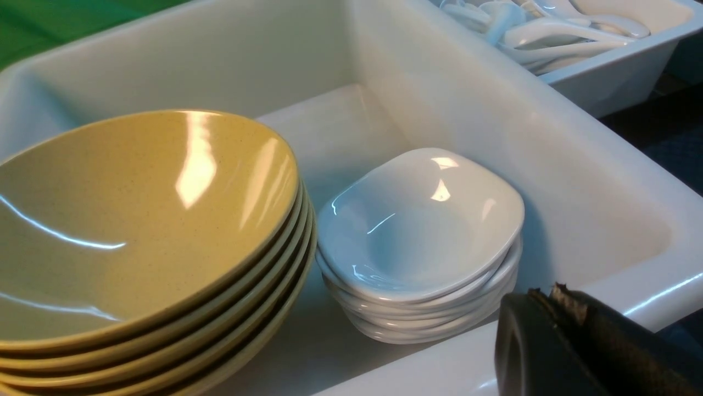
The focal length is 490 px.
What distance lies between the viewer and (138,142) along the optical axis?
360mm

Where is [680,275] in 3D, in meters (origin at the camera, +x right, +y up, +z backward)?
(0.119, -0.026, -0.182)

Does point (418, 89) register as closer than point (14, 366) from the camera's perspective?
No

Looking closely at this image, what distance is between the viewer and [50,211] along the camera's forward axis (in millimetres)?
326

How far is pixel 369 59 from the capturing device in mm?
550

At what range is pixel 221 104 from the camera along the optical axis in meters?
0.588

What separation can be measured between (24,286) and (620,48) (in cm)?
46.6

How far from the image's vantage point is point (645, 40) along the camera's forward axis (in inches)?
16.20

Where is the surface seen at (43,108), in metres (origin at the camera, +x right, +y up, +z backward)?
(-0.323, 0.099, -0.520)

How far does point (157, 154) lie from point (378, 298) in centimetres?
19.4

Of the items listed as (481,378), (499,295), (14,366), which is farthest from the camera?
(499,295)

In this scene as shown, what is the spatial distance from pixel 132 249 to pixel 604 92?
0.408 metres

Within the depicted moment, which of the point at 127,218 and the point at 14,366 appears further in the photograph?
the point at 127,218

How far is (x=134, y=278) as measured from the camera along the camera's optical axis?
0.321 meters

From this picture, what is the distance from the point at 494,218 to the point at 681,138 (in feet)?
0.851

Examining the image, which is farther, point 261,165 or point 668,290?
point 261,165

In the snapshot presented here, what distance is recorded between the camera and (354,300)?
0.307 m

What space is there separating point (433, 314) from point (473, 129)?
0.141 metres

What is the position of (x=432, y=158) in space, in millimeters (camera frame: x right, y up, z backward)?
(58, 33, -365)

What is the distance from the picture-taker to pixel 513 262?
0.301 meters

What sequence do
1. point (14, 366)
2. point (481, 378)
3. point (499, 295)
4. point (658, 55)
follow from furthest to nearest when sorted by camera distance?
point (658, 55)
point (499, 295)
point (14, 366)
point (481, 378)

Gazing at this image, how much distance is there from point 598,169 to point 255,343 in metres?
0.193

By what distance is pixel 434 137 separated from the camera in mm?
441
